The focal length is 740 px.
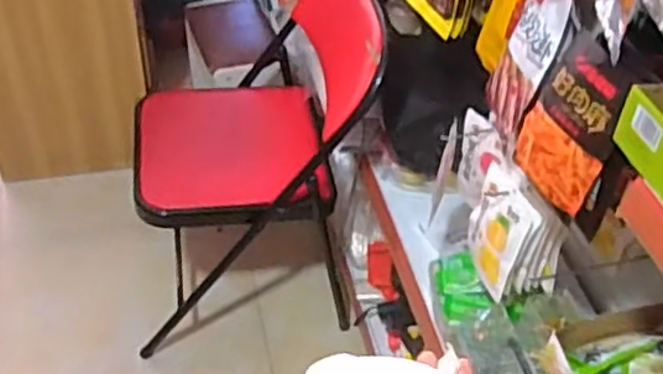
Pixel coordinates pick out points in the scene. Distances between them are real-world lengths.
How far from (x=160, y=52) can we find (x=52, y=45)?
54.4cm

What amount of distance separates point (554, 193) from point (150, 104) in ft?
3.360

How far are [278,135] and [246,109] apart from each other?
0.312 ft

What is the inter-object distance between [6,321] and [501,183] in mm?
1136

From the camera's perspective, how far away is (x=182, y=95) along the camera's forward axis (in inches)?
64.12

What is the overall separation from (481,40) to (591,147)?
426 millimetres

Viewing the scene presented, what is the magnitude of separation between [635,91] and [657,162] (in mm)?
71

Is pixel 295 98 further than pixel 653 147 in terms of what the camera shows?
Yes

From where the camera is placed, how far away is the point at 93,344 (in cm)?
164.3

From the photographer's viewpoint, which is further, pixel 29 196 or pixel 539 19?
pixel 29 196

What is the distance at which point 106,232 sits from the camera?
1.842 m

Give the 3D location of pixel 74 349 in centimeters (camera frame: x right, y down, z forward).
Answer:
(-54.8, 34.7, 162.3)

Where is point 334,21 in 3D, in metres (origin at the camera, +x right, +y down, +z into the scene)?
(0.006, -0.310, 1.391)

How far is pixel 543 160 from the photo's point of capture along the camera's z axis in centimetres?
84.0

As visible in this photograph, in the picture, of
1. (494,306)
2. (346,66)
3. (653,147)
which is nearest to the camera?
(653,147)

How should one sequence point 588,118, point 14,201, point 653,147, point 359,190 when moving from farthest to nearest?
point 14,201 > point 359,190 > point 588,118 > point 653,147

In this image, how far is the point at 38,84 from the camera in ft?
5.854

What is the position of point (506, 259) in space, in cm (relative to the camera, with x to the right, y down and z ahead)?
(24.0, 9.9, 101.5)

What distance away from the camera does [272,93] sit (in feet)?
5.334

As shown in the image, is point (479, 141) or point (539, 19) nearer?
point (539, 19)

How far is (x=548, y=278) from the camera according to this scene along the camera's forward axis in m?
1.056

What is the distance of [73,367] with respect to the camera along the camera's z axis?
1.596m

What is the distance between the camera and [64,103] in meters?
1.832
